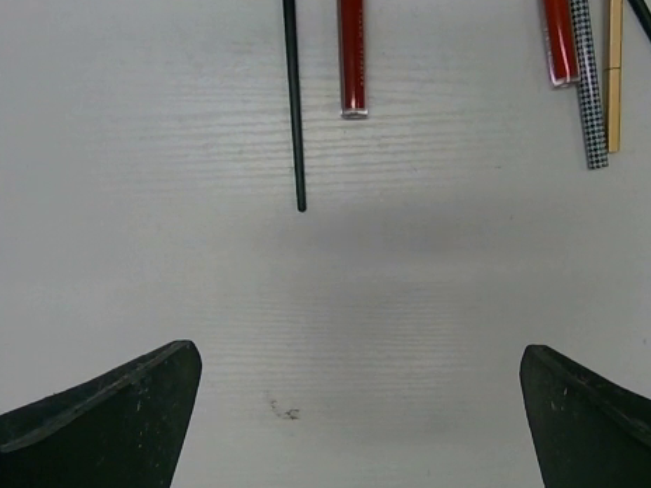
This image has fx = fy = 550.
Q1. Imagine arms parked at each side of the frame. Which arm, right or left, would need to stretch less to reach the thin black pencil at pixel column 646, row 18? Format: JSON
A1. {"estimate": "right"}

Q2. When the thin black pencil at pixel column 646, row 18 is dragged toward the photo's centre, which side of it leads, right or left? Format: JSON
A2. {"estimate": "left"}

